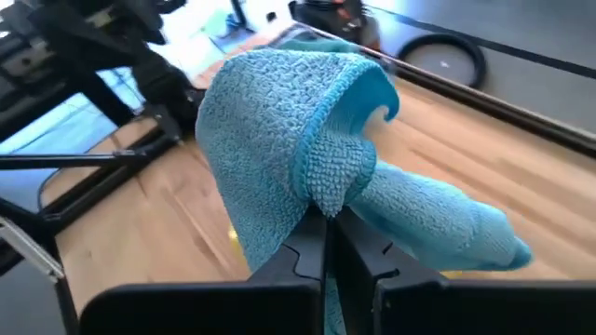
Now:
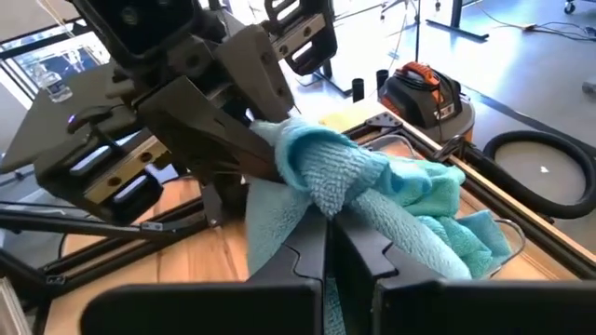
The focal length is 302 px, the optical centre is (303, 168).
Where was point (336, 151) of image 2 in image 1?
moved
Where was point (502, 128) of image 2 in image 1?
[405, 36]
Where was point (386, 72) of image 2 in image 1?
[295, 2]
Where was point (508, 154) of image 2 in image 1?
[415, 57]
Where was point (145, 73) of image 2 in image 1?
out of view
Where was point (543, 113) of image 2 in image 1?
[438, 17]
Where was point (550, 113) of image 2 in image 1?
[443, 16]
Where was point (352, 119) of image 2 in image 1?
[270, 36]
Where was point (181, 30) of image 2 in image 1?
out of view
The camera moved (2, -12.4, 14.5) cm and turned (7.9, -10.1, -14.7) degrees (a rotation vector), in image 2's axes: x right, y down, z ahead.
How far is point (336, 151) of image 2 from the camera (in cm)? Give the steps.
Match in image 1: it moved, so can't triangulate
Estimated depth ≈ 10.3 cm
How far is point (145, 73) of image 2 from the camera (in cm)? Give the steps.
Match in image 1: out of view, so can't triangulate
Estimated depth ≈ 15.8 cm
